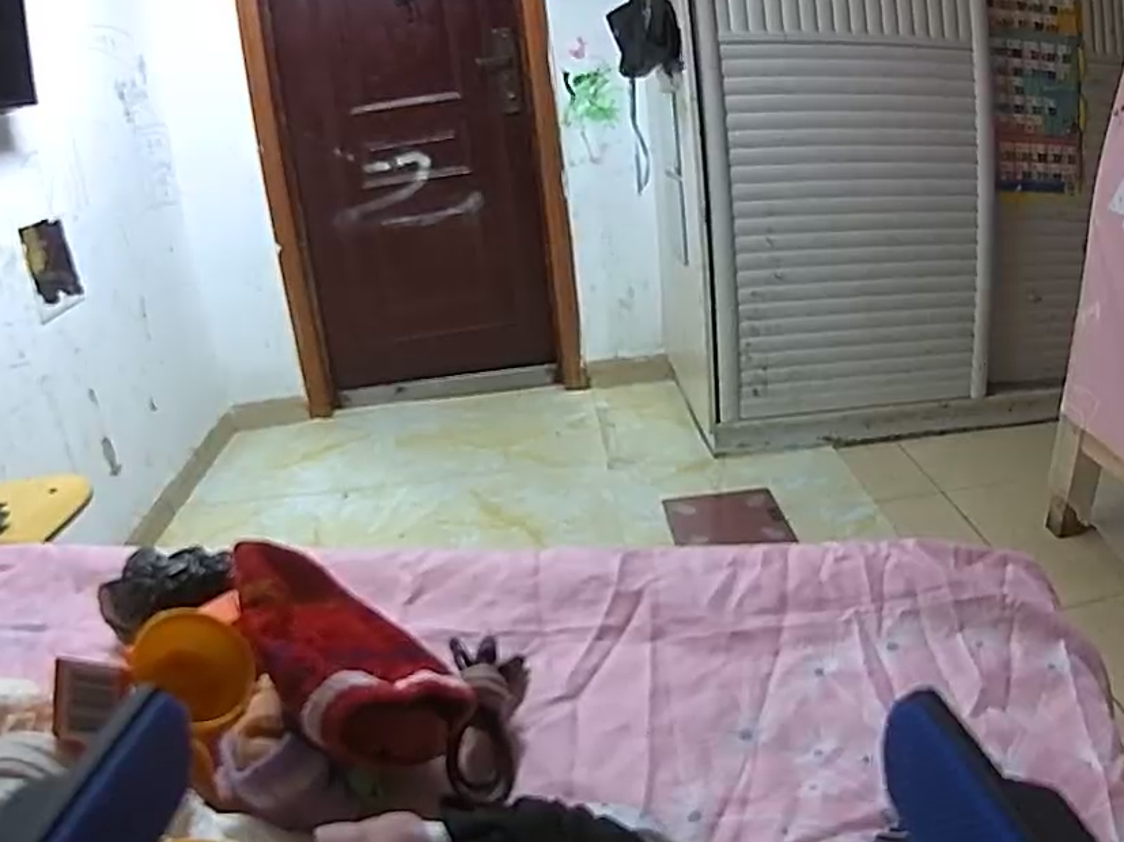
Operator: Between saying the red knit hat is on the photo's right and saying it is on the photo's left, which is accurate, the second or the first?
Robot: the second
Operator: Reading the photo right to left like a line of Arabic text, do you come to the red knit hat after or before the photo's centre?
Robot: after
